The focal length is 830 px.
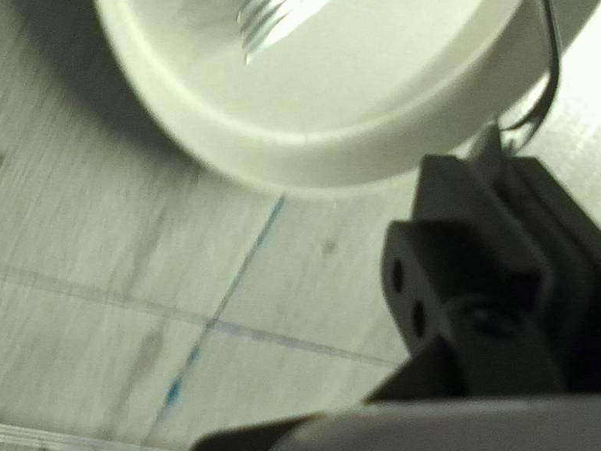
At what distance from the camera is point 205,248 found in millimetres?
376

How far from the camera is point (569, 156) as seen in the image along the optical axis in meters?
0.505

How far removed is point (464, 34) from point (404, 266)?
27.7cm

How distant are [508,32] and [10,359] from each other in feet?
0.885

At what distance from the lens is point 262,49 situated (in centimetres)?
34.0

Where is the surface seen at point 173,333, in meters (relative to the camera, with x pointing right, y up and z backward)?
(-0.060, -0.051, -0.388)

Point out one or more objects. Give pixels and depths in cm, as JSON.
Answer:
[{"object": "plate", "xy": [174, 59], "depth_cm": 31.0}, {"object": "spoon", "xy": [543, 0], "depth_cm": 39.9}]

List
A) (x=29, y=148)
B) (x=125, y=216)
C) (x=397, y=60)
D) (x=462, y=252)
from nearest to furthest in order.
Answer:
1. (x=462, y=252)
2. (x=29, y=148)
3. (x=125, y=216)
4. (x=397, y=60)

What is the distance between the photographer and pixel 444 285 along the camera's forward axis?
5.31 inches

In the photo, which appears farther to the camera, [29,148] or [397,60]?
[397,60]

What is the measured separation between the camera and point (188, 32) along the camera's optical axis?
0.314m

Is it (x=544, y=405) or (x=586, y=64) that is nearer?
(x=544, y=405)

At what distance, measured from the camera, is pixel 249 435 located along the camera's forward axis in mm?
106

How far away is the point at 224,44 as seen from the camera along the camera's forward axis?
0.328m

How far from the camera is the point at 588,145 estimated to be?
0.509m

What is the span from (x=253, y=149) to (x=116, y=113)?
0.061m

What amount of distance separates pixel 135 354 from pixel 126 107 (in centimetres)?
12.2

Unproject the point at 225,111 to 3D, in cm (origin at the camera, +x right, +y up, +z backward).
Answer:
(-3.0, 4.6, -33.5)
